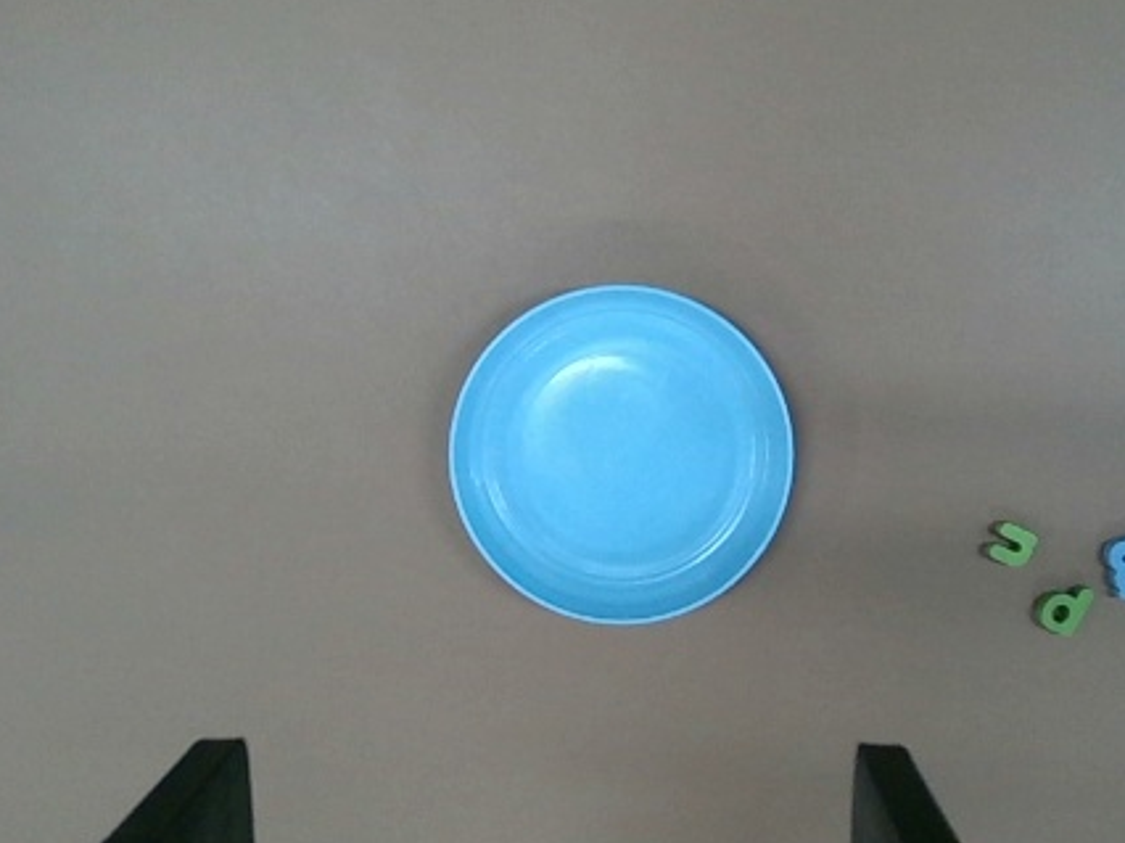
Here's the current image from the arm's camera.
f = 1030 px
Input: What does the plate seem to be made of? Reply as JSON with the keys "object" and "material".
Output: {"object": "plate", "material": "glossy plastic or glazed ceramic"}
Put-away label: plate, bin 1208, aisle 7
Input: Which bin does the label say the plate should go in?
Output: Bin 1208
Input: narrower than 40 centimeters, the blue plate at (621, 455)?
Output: Yep
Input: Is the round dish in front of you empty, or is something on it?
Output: The round dish is empty.
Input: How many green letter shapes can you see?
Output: There are two green letter shapes.
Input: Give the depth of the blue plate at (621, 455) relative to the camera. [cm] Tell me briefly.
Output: Somewhere near 61.3 centimeters.
